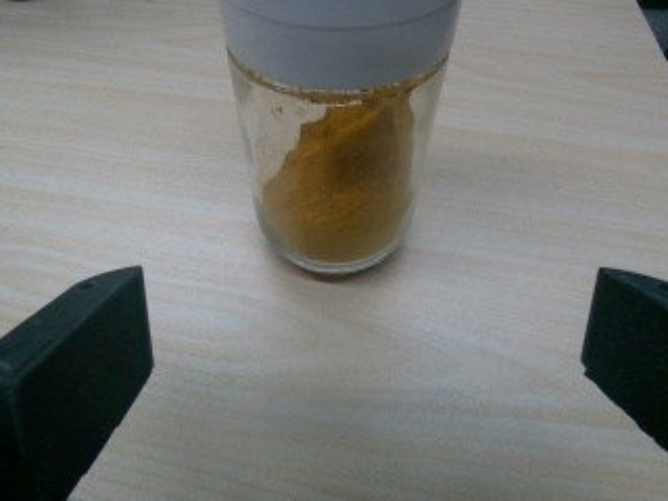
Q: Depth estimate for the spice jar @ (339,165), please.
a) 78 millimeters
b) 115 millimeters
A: b
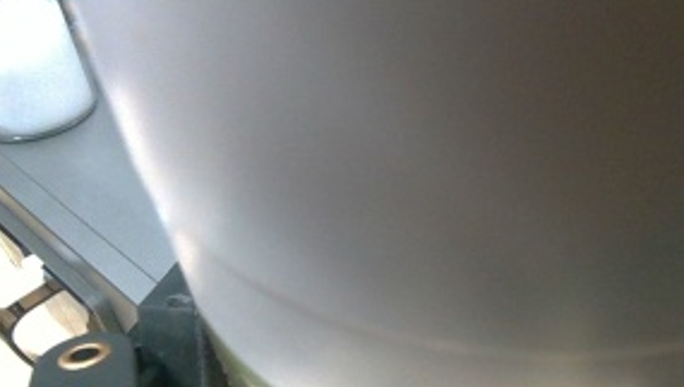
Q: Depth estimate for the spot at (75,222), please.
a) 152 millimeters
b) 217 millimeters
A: b
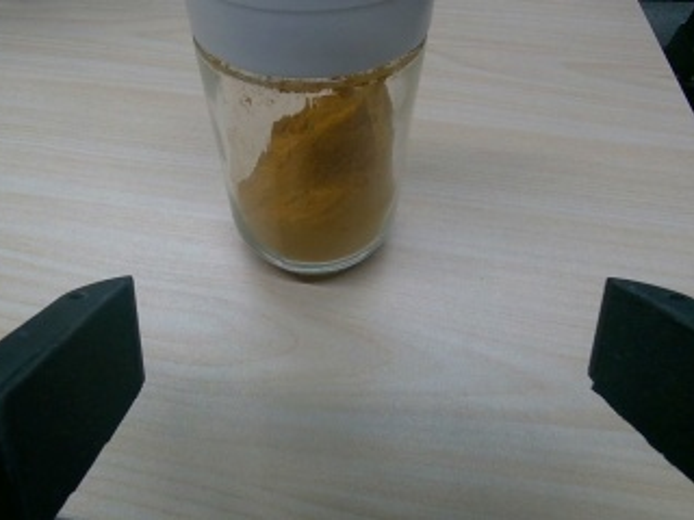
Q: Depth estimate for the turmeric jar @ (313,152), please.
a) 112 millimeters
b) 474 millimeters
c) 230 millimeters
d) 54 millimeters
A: a
